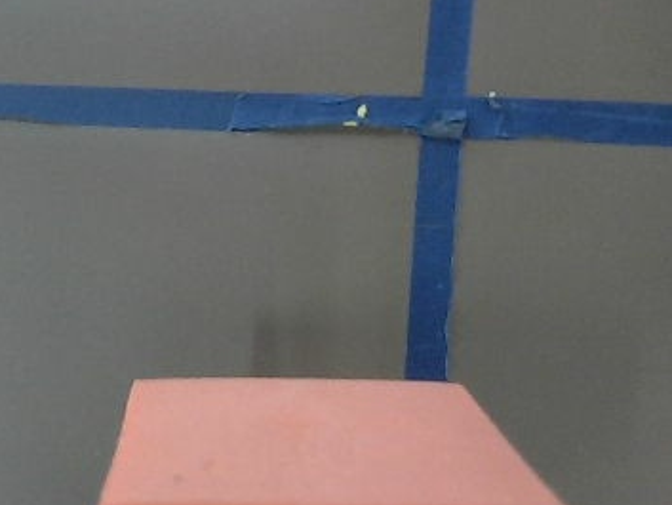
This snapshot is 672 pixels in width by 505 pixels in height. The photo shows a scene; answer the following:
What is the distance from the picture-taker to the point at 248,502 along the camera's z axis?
0.380ft

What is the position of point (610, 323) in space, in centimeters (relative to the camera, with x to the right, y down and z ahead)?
(6.3, 1.6, 21.4)

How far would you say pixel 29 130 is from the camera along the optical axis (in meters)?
0.216

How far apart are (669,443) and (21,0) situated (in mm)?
189

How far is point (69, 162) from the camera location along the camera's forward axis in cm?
21.5

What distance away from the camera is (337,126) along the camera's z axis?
21.5 centimetres

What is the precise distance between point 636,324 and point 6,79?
0.164 meters

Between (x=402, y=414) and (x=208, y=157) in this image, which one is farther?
(x=208, y=157)

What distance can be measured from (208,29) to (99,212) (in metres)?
0.053

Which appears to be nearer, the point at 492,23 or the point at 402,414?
the point at 402,414

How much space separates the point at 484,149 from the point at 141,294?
90 mm

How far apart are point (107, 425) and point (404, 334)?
2.98 inches

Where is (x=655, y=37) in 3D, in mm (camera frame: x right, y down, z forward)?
(74, -51, 215)

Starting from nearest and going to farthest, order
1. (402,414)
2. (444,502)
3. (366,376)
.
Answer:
(444,502)
(402,414)
(366,376)

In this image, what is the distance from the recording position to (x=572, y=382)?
0.700 ft

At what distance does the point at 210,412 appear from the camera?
14.4 cm

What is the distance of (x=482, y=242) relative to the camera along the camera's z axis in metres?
0.214

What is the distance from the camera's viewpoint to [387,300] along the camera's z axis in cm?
21.4

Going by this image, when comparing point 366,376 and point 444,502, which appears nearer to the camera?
point 444,502

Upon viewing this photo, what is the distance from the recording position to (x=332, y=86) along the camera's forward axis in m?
0.215

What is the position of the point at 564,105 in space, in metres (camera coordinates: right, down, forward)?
(0.053, -0.035, 0.215)

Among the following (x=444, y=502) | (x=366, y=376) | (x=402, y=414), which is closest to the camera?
(x=444, y=502)

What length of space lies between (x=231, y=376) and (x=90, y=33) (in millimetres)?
93
